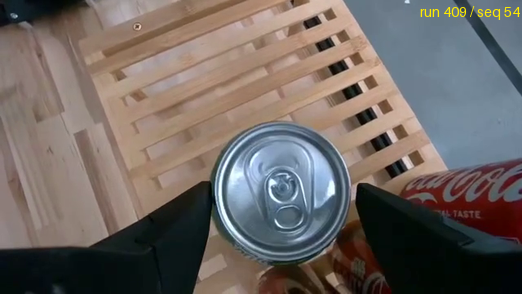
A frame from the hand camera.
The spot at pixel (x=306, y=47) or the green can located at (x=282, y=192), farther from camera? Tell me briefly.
Looks like the spot at pixel (x=306, y=47).
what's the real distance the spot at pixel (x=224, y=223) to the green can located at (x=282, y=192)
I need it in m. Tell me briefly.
About 0.025 m.
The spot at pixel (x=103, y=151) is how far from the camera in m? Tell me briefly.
0.394 m.
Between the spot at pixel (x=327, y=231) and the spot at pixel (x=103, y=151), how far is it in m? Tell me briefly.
My estimate is 0.395 m.
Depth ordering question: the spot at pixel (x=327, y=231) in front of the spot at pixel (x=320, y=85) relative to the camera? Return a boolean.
true
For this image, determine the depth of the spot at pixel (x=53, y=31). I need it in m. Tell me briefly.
0.431 m or so.
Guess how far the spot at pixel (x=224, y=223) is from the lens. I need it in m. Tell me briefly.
The camera is 0.101 m from the spot at pixel (x=224, y=223).
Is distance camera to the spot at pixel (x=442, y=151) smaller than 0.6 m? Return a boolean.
false
